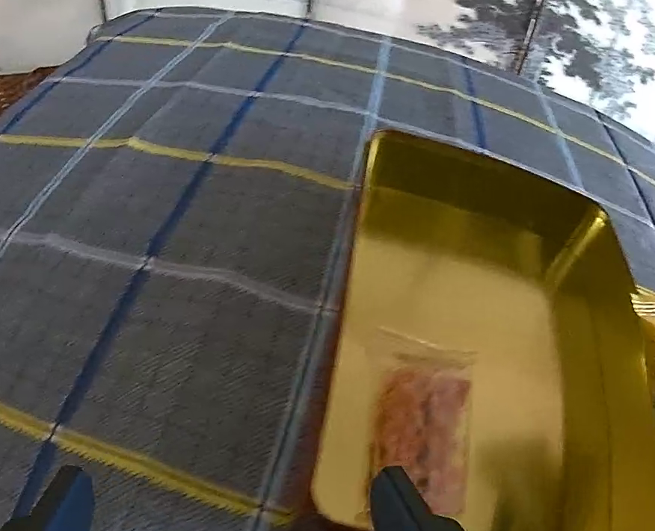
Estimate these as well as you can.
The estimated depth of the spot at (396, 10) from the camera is 94 cm.
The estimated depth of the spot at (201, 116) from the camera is 36 cm.
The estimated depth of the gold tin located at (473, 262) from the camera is 29 cm.
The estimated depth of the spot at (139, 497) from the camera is 16 cm.
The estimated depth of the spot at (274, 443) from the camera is 19 cm.
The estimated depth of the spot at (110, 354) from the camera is 21 cm.
